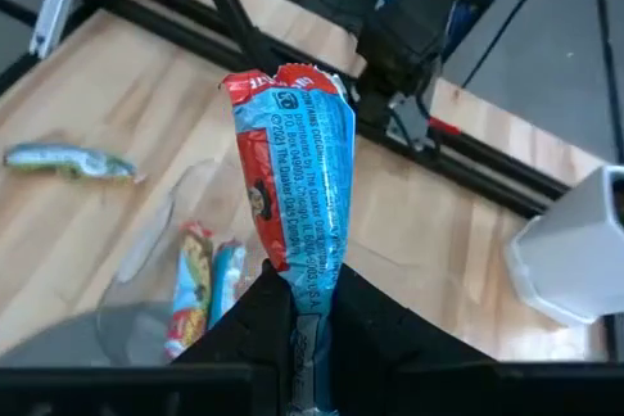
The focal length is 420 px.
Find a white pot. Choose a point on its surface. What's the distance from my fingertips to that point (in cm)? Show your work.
Where the fingertips would meet: pixel (314, 279), depth ≈ 10.9 cm
White pot: pixel (586, 274), depth ≈ 41.1 cm
Ahead = object depth - fingertip depth = 41.1 - 10.9 = 30.2 cm
Right of the fingertips ≈ 30.0 cm
Down from the fingertips ≈ 4.7 cm
Straight-line distance = √(ahead² + right² + down²) = √(30.2² + 30.0² + 4.7²) = 42.8 cm
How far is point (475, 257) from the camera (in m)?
0.49
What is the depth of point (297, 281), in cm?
8.6
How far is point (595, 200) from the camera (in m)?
0.40
